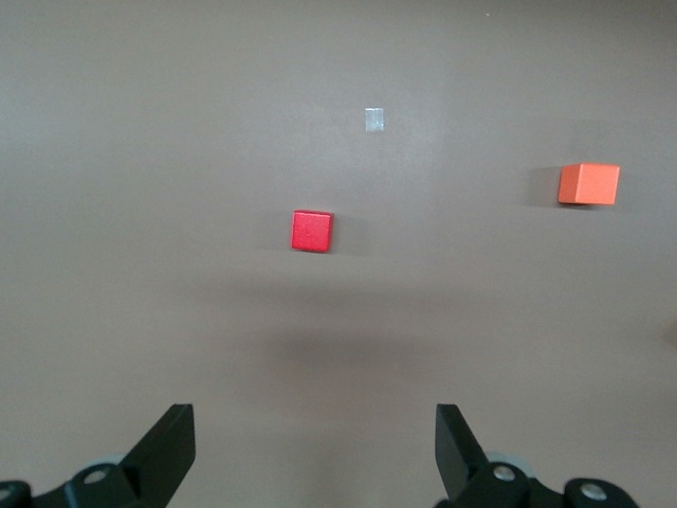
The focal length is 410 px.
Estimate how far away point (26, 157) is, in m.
0.576
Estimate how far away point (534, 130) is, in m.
0.545
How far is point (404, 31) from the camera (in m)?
0.533
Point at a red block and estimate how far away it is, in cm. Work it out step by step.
Location: (311, 227)
Endpoints: (292, 229), (332, 233)
Size in pixels = √((332 − 292)² + (233 − 229)²) = 40 px
Physical size ≈ 5.2 cm
Distance from the camera = focal length × physical size / size in pixels = 410 × 5.2 / 40 = 53.3 cm
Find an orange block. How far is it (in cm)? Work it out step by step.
Location: (588, 182)
Endpoints: (587, 204), (591, 162)
Size in pixels = √((591 − 587)² + (204 − 162)²) = 42 px
Physical size ≈ 5.1 cm
Distance from the camera = focal length × physical size / size in pixels = 410 × 5.1 / 42 = 49.8 cm
